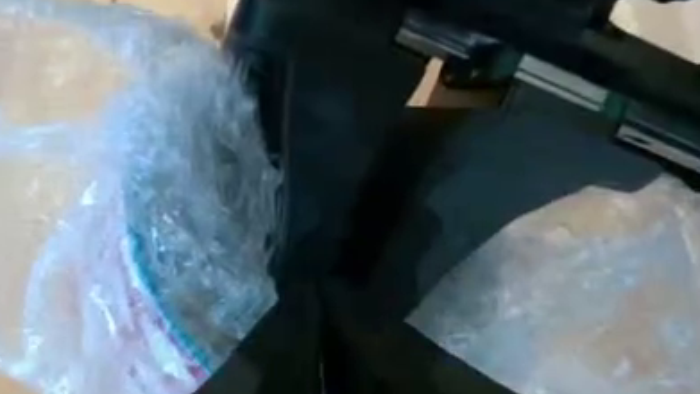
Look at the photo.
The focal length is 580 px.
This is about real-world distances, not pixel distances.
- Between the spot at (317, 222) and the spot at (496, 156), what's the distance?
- 3.3 centimetres
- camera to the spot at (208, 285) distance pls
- 10.3 centimetres
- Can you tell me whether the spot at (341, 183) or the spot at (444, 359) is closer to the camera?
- the spot at (444, 359)
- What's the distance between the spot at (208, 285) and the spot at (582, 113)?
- 7.1 centimetres
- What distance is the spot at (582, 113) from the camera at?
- 10.4 centimetres
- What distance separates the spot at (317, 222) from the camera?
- 10.1 centimetres
